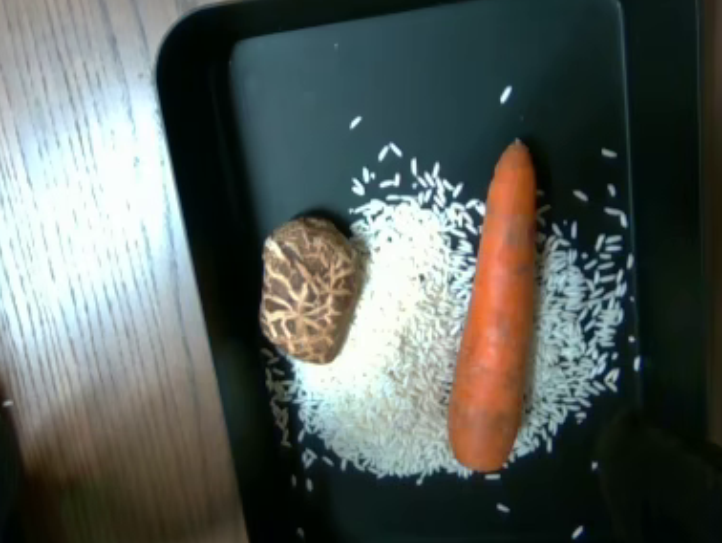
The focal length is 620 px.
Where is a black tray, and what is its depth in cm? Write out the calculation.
Pixel: (560, 21)
Endpoints: (206, 319), (699, 232)
Span in pixels = sqrt((699 - 206)**2 + (319 - 232)**2) = 501 px
Actual span ~ 18.9 cm
Depth = focal length * actual span / span in pixels = 620 * 18.9 / 501 = 23.4 cm
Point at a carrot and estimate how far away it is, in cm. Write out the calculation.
Pixel: (491, 364)
Endpoints: (478, 471), (517, 142)
Span in pixels = sqrt((517 - 478)**2 + (471 - 142)**2) = 331 px
Actual span ~ 13.6 cm
Depth = focal length * actual span / span in pixels = 620 * 13.6 / 331 = 25.5 cm
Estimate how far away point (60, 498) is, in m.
0.333
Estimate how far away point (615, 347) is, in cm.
26.5
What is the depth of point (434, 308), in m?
0.266
